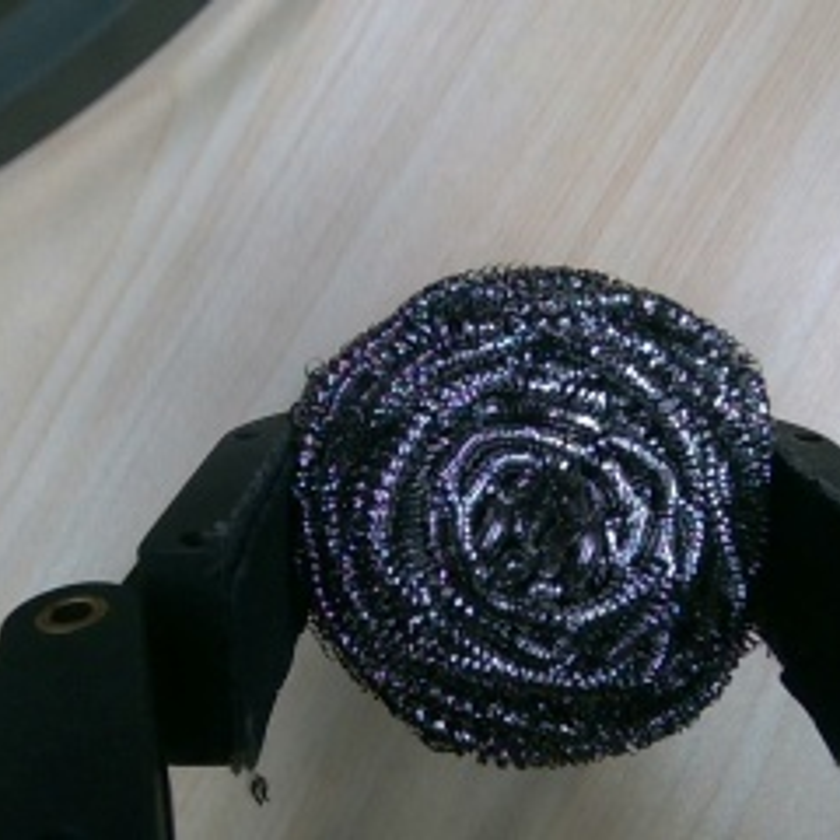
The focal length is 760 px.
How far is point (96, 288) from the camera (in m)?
0.144
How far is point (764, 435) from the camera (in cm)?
8.7
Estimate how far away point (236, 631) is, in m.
0.070
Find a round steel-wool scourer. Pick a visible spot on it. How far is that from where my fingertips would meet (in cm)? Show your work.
Where the fingertips would meet: at (516, 470), depth ~ 11.4 cm
Round steel-wool scourer: at (537, 425), depth ~ 8.3 cm
Forward = object depth - fingertip depth = 8.3 - 11.4 = -3.1 cm
Right of the fingertips ~ 0.0 cm
Down from the fingertips ~ -0.7 cm
Straight-line distance = sqrt(forward**2 + right**2 + down**2) = sqrt((-3.1)**2 + 0.0**2 + (-0.7)**2) = 3.2 cm
